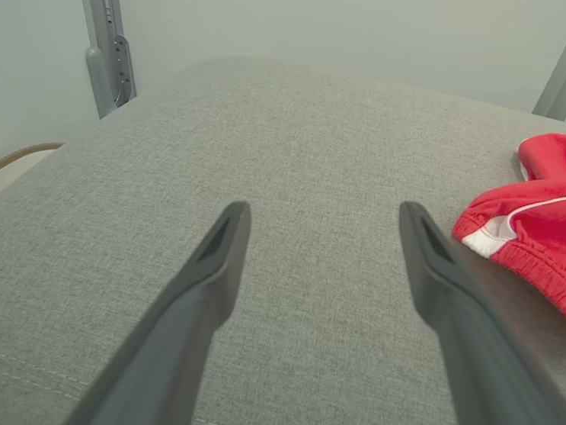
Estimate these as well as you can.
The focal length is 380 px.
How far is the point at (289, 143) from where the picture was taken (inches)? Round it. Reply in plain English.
Roughly 13 in from the viewpoint.
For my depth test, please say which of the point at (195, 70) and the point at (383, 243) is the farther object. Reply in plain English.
My answer is the point at (195, 70).
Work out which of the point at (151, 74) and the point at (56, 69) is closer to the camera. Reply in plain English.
That would be the point at (56, 69).
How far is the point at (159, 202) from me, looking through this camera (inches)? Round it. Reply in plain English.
The depth is 11 in.
